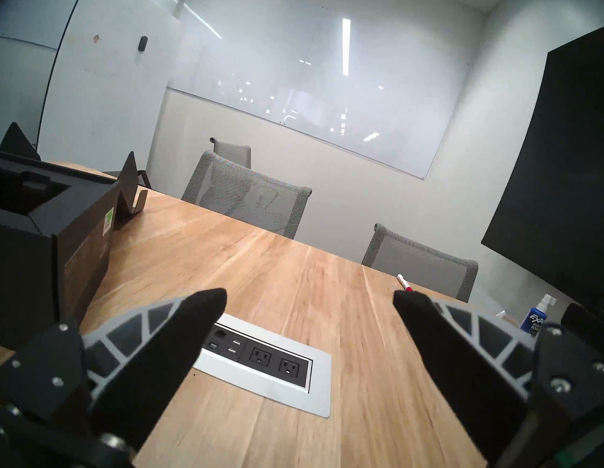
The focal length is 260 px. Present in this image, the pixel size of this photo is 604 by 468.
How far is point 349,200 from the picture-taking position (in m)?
2.52

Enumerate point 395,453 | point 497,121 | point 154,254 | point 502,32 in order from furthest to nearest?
point 502,32 → point 497,121 → point 154,254 → point 395,453

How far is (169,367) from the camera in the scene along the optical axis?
75 millimetres

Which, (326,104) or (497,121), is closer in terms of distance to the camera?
(497,121)

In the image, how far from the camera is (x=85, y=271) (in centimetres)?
27.5

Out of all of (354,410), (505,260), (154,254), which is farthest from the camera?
(505,260)

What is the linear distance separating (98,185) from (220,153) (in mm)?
1370

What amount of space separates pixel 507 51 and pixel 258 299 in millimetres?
2266

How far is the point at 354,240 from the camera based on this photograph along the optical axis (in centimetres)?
260.0

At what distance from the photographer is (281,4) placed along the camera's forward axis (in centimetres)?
216.4

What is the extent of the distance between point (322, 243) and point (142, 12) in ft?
8.43

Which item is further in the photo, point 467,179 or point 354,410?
point 467,179

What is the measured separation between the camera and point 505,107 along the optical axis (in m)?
1.33

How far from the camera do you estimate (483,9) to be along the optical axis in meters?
1.84

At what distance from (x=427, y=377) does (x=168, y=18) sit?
292.4 centimetres

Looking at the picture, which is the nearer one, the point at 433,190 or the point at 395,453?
the point at 395,453

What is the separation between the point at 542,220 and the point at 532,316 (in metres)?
0.36

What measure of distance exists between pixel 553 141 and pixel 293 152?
2.07 metres

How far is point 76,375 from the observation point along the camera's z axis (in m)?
0.05

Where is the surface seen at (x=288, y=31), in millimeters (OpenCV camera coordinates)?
(-140, -1931, 2224)

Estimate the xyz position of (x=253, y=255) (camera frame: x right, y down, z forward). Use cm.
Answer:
(-12.6, 5.5, 66.5)

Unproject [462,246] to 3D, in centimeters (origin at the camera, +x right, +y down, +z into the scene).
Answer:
(92.7, 7.9, 141.4)

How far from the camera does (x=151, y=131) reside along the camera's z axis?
7.873ft
